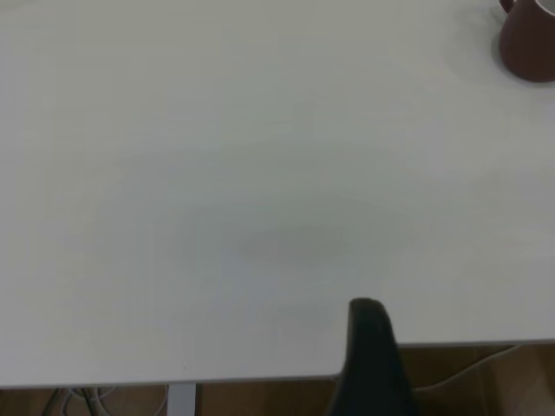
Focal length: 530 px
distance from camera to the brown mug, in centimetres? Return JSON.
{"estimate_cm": 52.4}
